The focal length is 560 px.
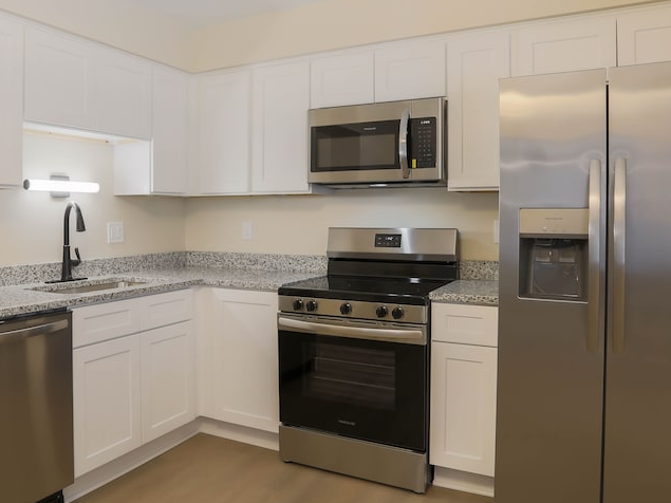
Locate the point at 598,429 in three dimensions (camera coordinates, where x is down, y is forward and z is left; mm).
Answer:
(687, 2287, -1009)

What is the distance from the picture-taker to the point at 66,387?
2.36 metres

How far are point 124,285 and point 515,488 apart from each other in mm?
2252

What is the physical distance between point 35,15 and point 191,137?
1.30 meters

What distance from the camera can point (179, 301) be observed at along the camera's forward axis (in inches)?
122

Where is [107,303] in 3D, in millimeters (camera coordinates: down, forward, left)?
(252, 2590, 1102)

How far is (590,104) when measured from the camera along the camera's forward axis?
2237mm

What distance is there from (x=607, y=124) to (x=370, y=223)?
4.96ft

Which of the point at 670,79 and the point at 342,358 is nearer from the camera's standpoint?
the point at 670,79

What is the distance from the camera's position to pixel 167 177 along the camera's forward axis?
3460mm

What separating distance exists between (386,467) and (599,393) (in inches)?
41.2

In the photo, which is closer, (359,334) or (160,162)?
(359,334)

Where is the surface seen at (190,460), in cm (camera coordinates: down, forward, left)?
(114, 301, 80)

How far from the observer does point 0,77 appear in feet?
7.83

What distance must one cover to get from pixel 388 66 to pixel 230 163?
1181mm

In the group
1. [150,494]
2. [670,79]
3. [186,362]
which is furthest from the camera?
[186,362]

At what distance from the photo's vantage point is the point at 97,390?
2.55 meters

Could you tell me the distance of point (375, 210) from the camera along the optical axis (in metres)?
3.43

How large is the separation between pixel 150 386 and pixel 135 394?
0.11 metres

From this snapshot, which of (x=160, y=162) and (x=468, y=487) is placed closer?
(x=468, y=487)

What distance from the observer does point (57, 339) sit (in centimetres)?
231

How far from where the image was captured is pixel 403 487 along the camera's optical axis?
275cm

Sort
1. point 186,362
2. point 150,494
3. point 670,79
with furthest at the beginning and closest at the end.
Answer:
point 186,362 > point 150,494 > point 670,79
